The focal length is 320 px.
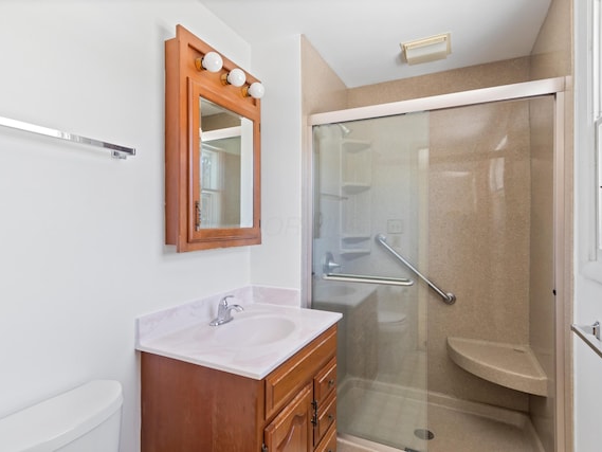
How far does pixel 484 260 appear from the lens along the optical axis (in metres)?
2.16

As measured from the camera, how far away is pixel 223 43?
5.66 ft

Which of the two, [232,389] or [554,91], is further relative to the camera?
[554,91]

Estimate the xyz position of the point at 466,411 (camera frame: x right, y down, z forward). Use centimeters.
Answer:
(110, 124, 218)

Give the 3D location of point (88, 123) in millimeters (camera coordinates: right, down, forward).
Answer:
(-712, -343, 1059)

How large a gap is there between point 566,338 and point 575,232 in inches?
18.6

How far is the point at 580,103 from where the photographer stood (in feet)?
4.30

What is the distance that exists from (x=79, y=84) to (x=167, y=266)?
723 millimetres

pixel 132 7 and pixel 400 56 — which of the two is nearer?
pixel 132 7

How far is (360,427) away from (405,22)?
89.2 inches

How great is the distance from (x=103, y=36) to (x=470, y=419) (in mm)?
2805

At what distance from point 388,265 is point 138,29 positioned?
161cm

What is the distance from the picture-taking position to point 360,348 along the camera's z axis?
1921 mm

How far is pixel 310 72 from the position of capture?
1937 mm

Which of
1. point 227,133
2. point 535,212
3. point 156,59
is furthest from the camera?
point 535,212

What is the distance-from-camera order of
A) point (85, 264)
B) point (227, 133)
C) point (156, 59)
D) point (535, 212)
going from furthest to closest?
1. point (535, 212)
2. point (227, 133)
3. point (156, 59)
4. point (85, 264)

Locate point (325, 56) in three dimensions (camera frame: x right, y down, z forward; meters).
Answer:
(0.16, -1.10, 2.10)

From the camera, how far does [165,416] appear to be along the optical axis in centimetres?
116

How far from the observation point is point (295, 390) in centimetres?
121

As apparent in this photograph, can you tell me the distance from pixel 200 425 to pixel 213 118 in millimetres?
1237

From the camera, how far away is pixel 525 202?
2.03m

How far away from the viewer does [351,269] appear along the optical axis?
1907 millimetres

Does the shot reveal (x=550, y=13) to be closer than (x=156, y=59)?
No
